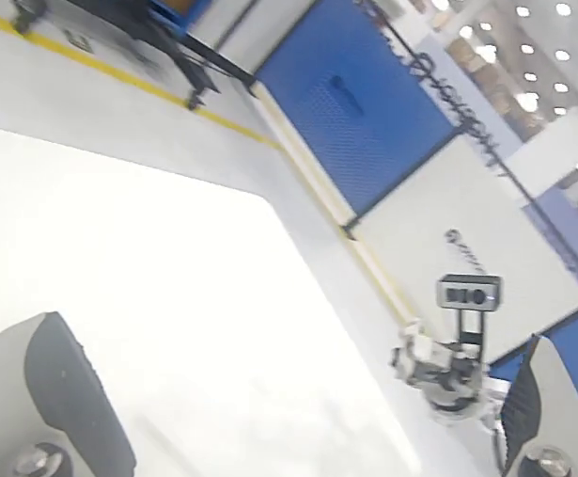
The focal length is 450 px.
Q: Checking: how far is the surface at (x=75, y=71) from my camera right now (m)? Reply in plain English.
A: The surface at (x=75, y=71) is at a depth of 2.14 m.
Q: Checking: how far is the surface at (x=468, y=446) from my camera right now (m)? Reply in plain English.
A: The surface at (x=468, y=446) is at a depth of 2.89 m.
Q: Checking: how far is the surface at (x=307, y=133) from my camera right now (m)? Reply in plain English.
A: The surface at (x=307, y=133) is at a depth of 3.73 m.
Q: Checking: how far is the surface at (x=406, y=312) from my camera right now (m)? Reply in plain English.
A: The surface at (x=406, y=312) is at a depth of 3.28 m.
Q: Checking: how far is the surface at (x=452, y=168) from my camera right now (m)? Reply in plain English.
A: The surface at (x=452, y=168) is at a depth of 3.15 m.
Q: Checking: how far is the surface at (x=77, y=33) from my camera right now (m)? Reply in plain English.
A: The surface at (x=77, y=33) is at a depth of 2.39 m.
